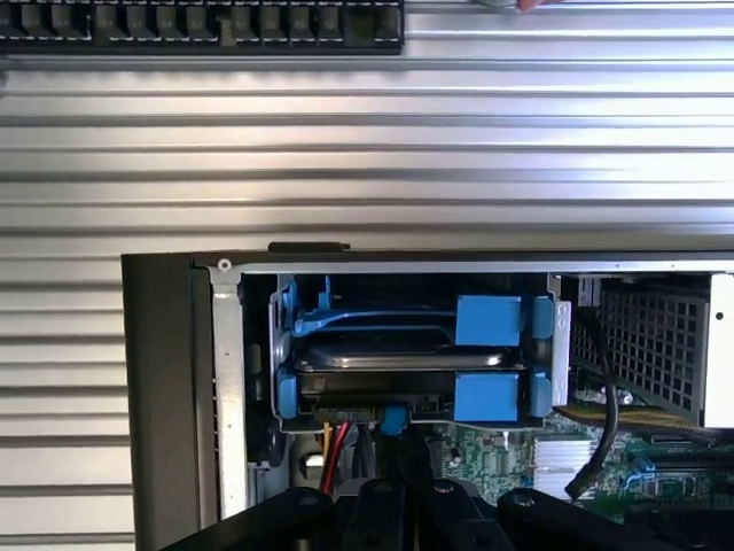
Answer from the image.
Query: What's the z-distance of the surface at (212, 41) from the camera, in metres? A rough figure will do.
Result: 0.31
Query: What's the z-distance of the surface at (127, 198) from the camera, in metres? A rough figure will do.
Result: 0.34
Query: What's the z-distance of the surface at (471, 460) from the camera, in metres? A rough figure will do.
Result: 0.33
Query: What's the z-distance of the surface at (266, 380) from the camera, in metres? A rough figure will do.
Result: 0.19
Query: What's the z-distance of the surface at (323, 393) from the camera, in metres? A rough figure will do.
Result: 0.19
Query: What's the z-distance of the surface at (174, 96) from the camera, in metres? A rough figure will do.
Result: 0.33
